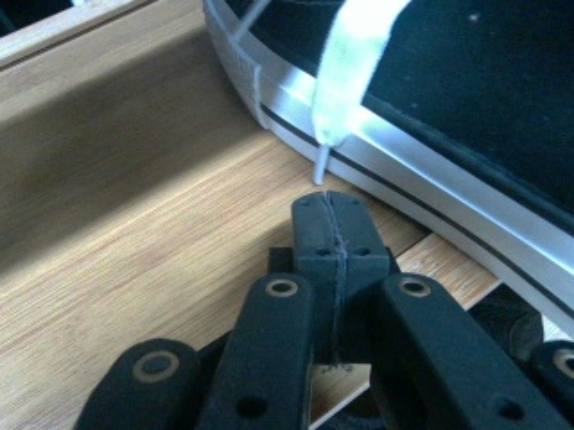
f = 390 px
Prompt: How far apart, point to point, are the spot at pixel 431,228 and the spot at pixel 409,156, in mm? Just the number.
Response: 23

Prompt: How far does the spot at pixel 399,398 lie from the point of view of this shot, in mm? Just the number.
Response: 67

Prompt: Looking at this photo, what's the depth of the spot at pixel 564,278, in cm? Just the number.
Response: 9.3

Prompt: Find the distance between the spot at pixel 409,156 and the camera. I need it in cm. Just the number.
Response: 10.8

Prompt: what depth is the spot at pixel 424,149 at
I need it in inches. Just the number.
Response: 4.1

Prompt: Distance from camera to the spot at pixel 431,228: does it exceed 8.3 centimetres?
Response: yes

